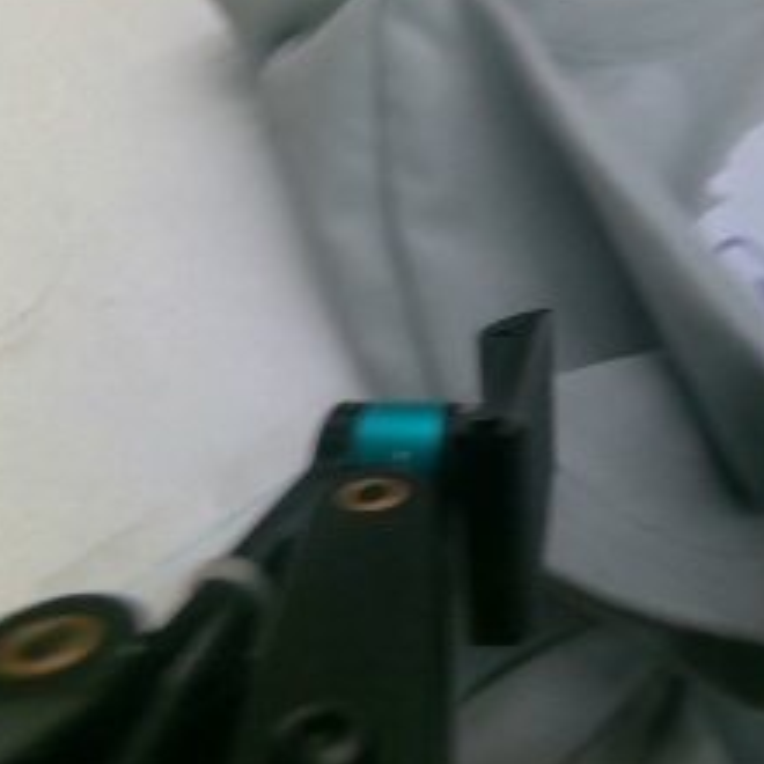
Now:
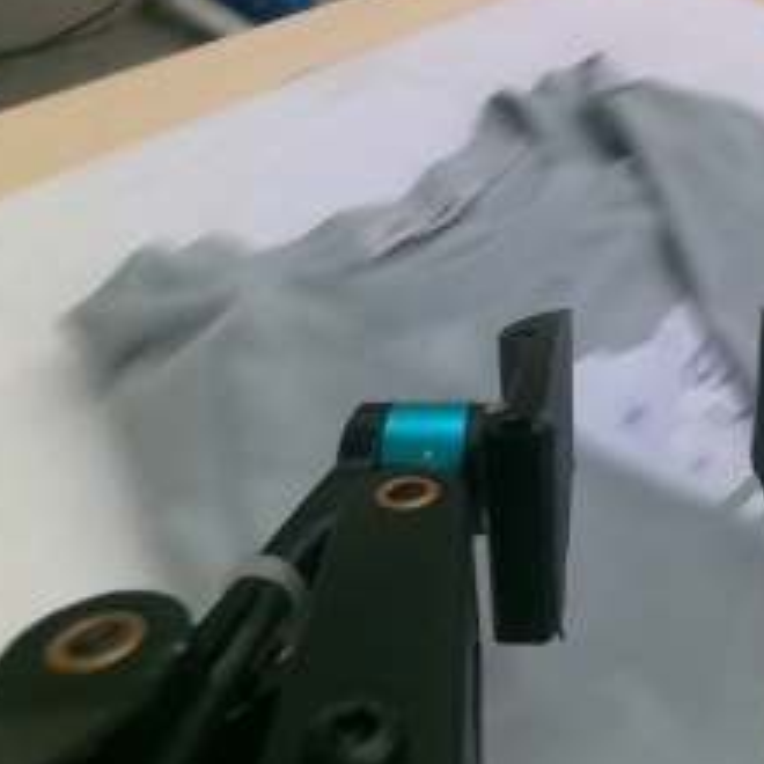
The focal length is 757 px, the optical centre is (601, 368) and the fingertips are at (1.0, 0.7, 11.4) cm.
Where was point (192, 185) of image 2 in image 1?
out of view
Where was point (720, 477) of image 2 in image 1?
out of view
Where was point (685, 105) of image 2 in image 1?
out of view
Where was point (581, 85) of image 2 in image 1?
out of view
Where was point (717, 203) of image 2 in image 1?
out of view
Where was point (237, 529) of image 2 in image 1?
[391, 229]
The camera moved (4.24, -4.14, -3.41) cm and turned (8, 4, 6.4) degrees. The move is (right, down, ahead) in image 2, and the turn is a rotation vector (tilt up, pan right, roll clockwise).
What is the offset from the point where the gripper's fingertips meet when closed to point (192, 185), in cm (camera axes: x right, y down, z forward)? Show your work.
Match in image 1: out of view, so can't triangulate
Depth ≈ 28.8 cm
Right of the camera = (x − centre x) × depth / focal length = (192 − 601) × 28.8 / 757 = -15.6 cm
Down from the camera = (y − centre y) × depth / focal length = (185 − 368) × 28.8 / 757 = -7.0 cm
Offset = (right, down, depth) − fingertips = (-15.6, -7.0, 28.8) − (1.0, 0.7, 11.4) = (-16.6, -7.7, 17.4) cm
Would closing now pinch that exact spot? no
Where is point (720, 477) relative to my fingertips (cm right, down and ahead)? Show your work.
Match in image 1: out of view, so can't triangulate
Depth ≈ 22.8 cm
Right of the camera = (x − centre x) × depth / focal length = (720 − 601) × 22.8 / 757 = 3.6 cm
Down from the camera = (y − centre y) × depth / focal length = (477 − 368) × 22.8 / 757 = 3.3 cm
Offset = (right, down, depth) − fingertips = (3.6, 3.3, 22.8) − (1.0, 0.7, 11.4) = (2.6, 2.6, 11.4) cm
Would closing now pinch that exact spot? no
